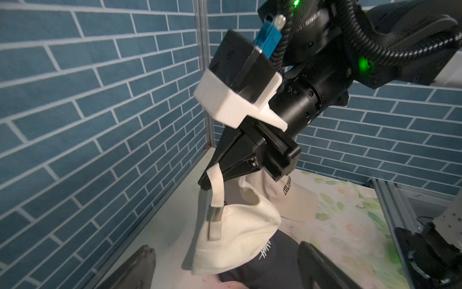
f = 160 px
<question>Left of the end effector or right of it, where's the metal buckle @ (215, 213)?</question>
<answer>left</answer>
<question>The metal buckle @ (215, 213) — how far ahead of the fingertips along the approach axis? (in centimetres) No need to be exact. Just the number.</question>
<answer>7</answer>
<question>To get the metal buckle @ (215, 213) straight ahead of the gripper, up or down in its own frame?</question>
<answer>down</answer>
